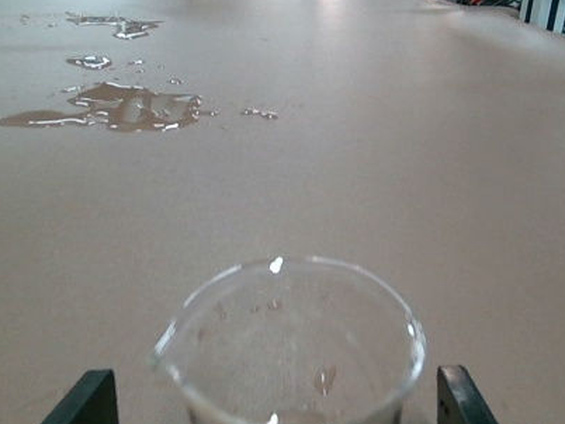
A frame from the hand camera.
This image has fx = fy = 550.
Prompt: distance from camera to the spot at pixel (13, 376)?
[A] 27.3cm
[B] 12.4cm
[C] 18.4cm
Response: [C] 18.4cm

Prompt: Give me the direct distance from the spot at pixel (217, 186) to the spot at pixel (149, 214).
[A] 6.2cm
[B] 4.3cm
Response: [B] 4.3cm

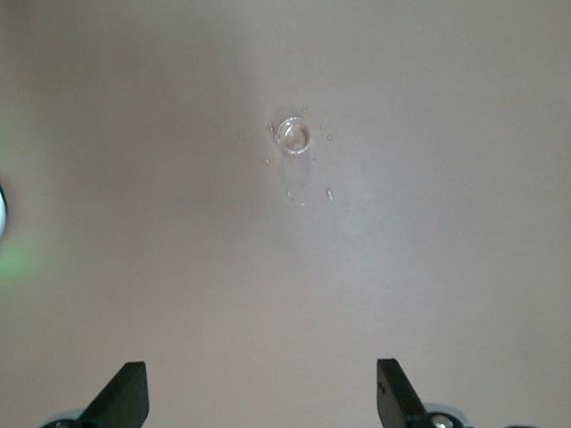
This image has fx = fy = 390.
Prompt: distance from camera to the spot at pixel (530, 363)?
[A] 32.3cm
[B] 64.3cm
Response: [B] 64.3cm

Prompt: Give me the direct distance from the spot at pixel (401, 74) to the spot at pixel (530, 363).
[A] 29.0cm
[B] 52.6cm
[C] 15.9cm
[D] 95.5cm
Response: [B] 52.6cm

